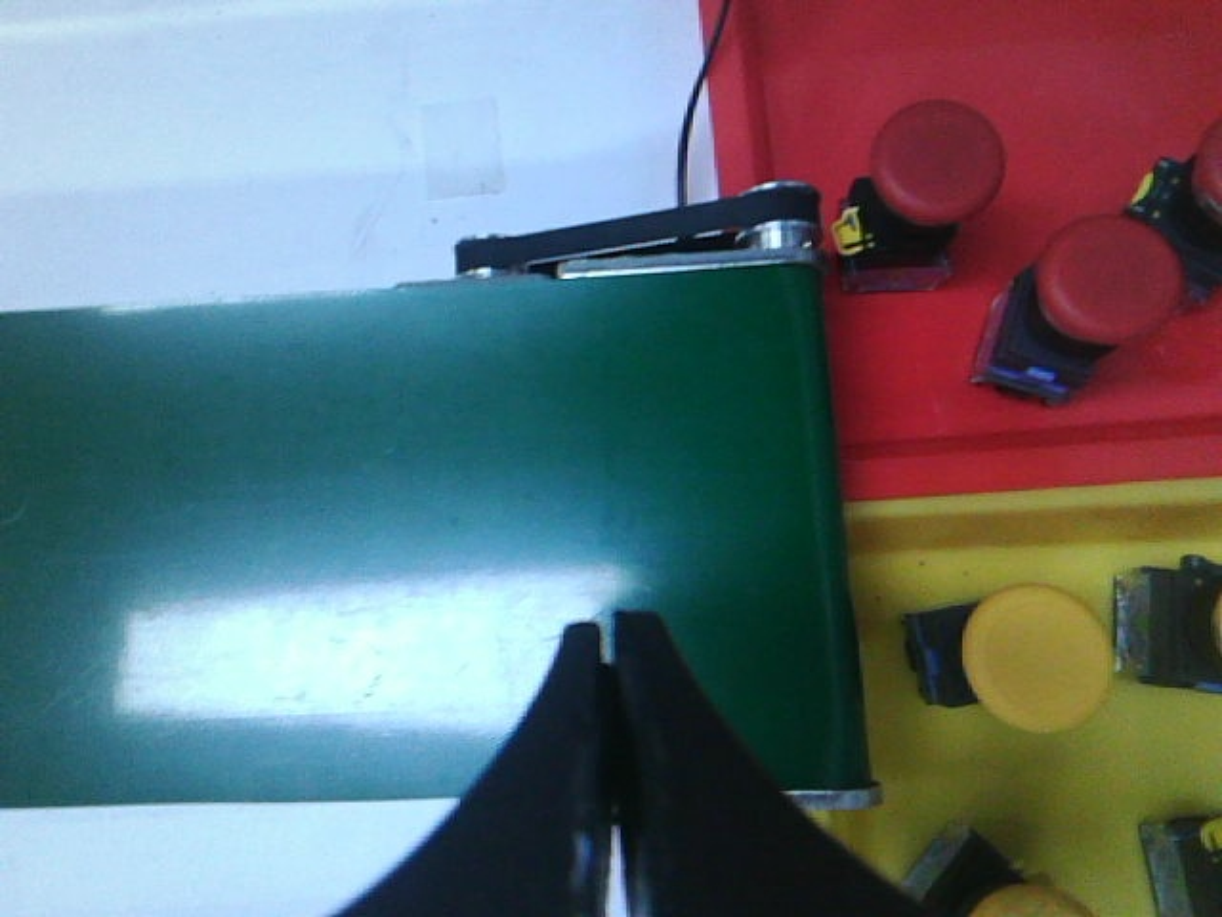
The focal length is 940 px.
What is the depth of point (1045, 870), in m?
0.304
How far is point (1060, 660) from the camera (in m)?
0.243
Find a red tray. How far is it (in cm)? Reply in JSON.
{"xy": [1093, 90], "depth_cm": 35.4}
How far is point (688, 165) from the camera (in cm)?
35.7
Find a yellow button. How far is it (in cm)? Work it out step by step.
Position in the image: (1037, 650)
Endpoints: (963, 658), (1110, 658)
Span in the image = 1110 - 963 = 147 px
Physical span ≈ 3.6 cm
Distance from the camera = focal length × physical span / span in the image = 940 × 3.6 / 147 = 23.0 cm
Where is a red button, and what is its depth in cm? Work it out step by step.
Position in the image: (940, 153)
Endpoints: (871, 162), (1003, 162)
Span in the image = 1003 - 871 = 132 px
Physical span ≈ 3.7 cm
Distance from the camera = focal length × physical span / span in the image = 940 × 3.7 / 132 = 26.3 cm
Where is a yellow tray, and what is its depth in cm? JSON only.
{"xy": [1062, 801], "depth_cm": 30.7}
